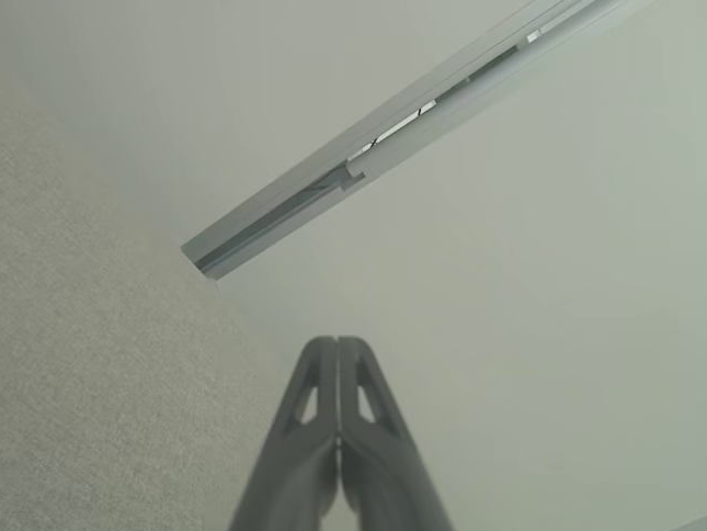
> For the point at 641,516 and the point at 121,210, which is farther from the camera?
the point at 641,516
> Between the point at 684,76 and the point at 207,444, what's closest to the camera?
the point at 207,444
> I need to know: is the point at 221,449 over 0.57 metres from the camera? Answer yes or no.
no
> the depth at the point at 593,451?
0.937 metres
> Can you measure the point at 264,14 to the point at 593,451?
0.871 metres
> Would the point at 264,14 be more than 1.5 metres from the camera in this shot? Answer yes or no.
no
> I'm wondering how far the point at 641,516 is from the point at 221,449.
1.044 metres
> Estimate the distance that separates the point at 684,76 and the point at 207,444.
0.723 metres
